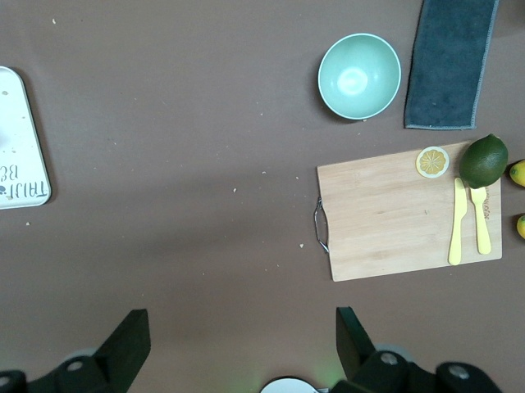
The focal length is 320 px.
Please work out how wide the lemon slice @ (431,161) is. (Unit: m)
Answer: 0.059
how far between the dark avocado @ (482,160) and the wooden cutting board @ (407,211)
(Unit: m)
Answer: 0.150
How far is the wooden cutting board @ (407,211) from where the picture was taken in m?
Answer: 0.600
Quick check: how far is the dark grey cloth @ (451,61) from the pale green bowl @ (359,76) in m?
Answer: 0.160
